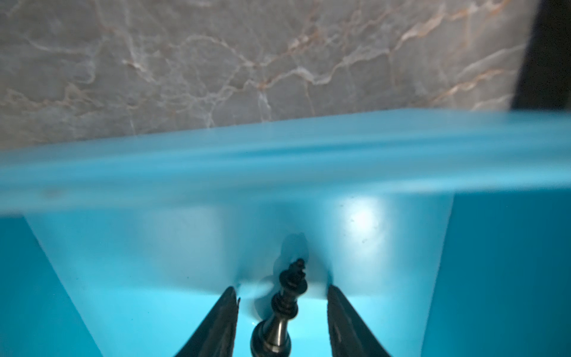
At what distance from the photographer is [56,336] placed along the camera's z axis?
0.098 metres

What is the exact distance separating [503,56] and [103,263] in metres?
0.177

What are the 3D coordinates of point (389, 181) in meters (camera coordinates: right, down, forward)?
(0.041, 0.000, 0.077)

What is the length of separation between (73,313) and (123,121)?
10.5cm

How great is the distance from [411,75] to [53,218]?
0.508ft

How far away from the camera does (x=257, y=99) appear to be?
7.2cm

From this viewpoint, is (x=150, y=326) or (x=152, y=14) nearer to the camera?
(x=152, y=14)

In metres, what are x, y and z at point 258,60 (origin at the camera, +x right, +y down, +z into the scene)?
(-0.008, -0.038, 0.068)

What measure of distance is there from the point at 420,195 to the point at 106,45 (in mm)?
124

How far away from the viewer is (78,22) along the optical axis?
66 mm

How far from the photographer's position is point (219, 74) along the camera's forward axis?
0.069 m

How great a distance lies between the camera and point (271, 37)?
6.5cm

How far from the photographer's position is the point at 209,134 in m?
0.075

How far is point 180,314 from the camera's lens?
0.346 feet

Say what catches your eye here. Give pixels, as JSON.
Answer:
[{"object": "blue tray", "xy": [278, 154]}]

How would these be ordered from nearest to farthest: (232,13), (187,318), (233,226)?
(232,13), (233,226), (187,318)

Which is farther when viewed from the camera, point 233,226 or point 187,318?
point 187,318

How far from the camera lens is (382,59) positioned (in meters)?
0.066
